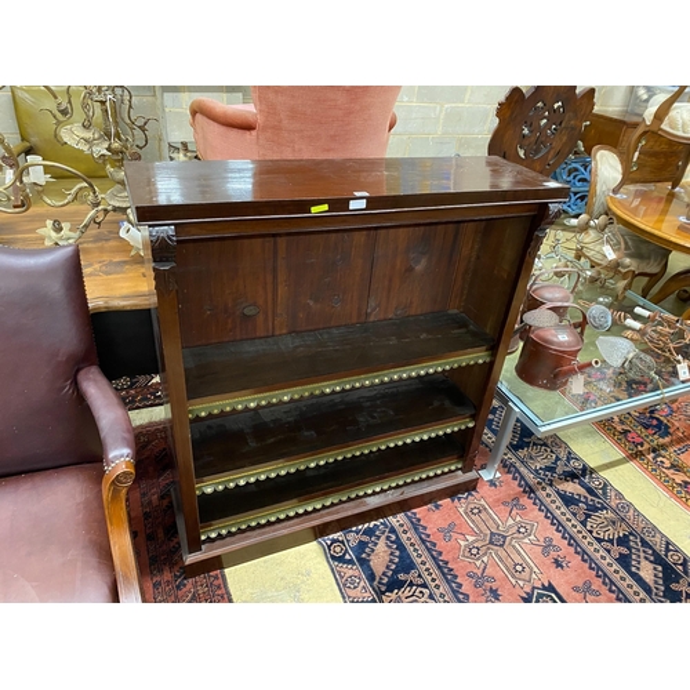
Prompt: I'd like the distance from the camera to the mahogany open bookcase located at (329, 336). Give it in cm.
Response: 190 centimetres

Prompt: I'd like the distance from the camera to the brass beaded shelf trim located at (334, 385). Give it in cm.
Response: 179 centimetres

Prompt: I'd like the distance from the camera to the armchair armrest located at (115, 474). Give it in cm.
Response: 147 centimetres

